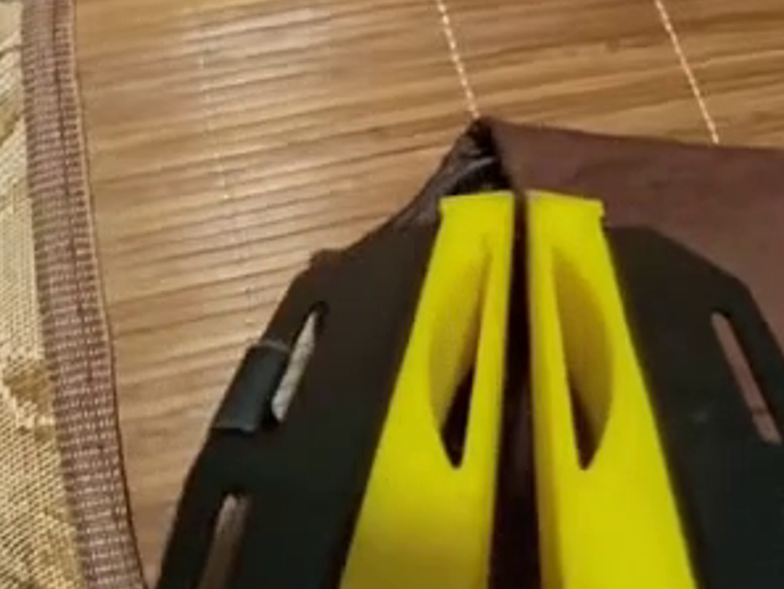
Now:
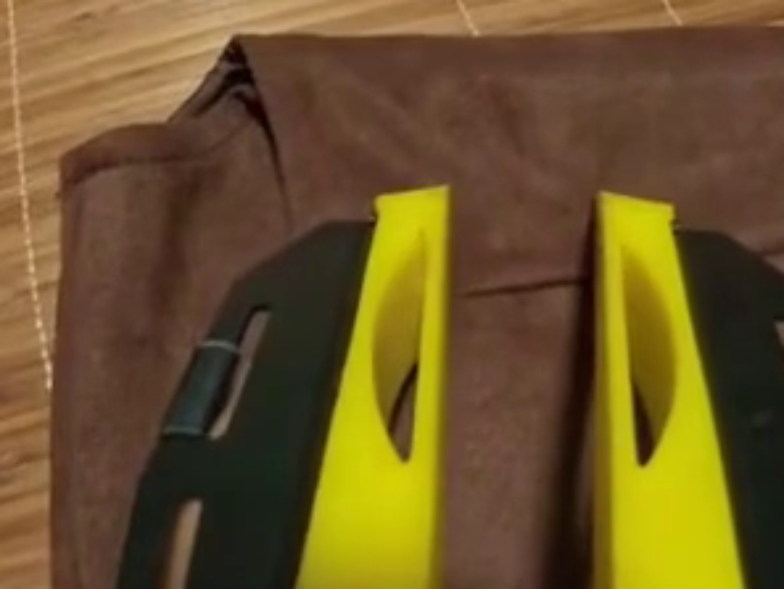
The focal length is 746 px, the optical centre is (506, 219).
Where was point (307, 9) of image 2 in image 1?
[544, 74]
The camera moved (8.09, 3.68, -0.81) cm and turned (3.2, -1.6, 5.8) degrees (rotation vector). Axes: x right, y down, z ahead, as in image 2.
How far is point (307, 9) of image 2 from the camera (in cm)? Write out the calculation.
Same point in image 1: (544, 74)
Lens distortion: too large to triangulate
Depth ≈ 24.0 cm
